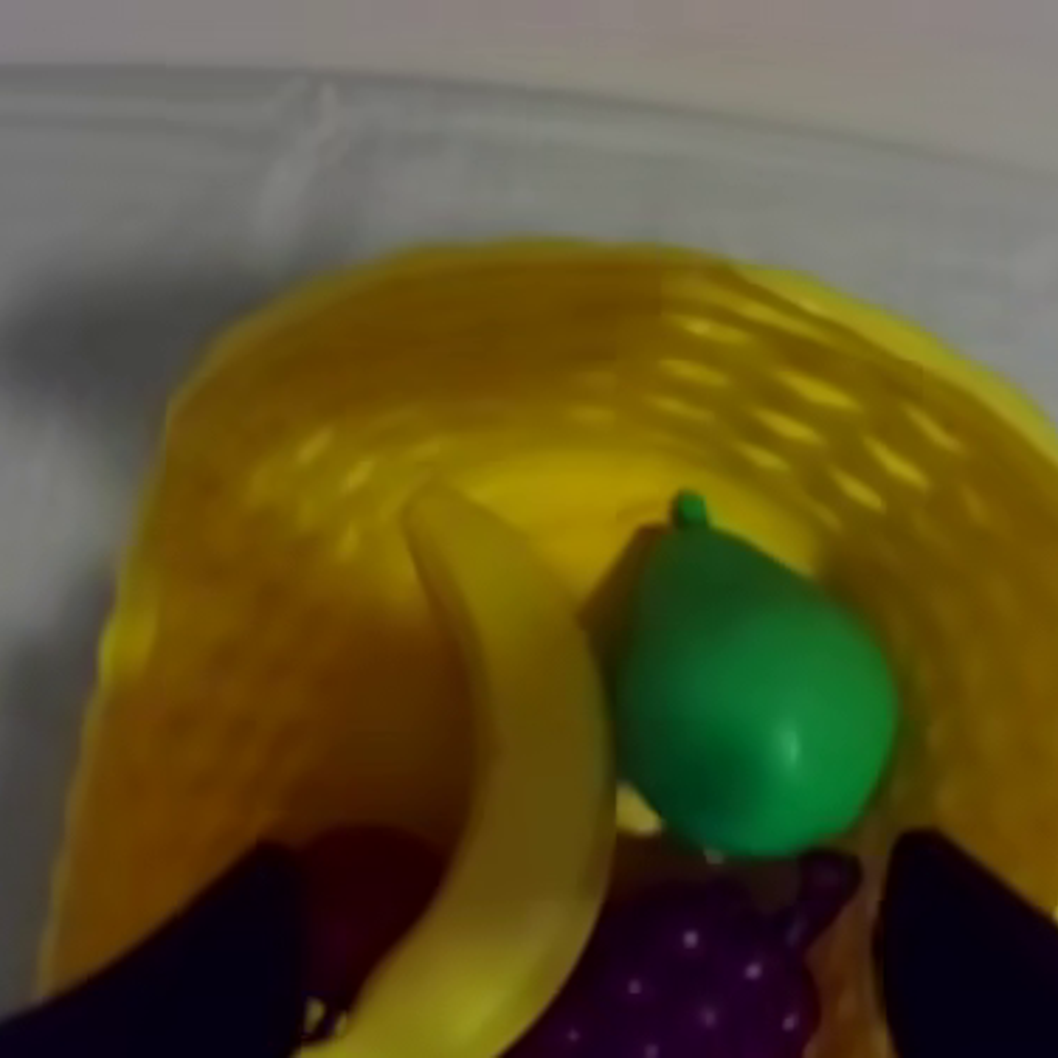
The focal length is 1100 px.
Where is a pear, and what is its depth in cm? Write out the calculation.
Pixel: (752, 704)
Opposite edges: (626, 619), (867, 799)
Apparent size = sqrt((867 - 626)^2 + (799 - 619)^2) = 301 px
Physical size: about 6.5 cm
Distance = focal length * physical size / apparent size = 1100 * 6.5 / 301 = 23.8 cm
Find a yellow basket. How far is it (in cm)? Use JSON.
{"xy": [952, 479], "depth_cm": 19.6}
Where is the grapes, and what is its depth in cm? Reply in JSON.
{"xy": [702, 980], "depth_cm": 20.8}
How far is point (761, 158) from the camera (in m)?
0.29
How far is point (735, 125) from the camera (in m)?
0.29
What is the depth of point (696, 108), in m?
0.29
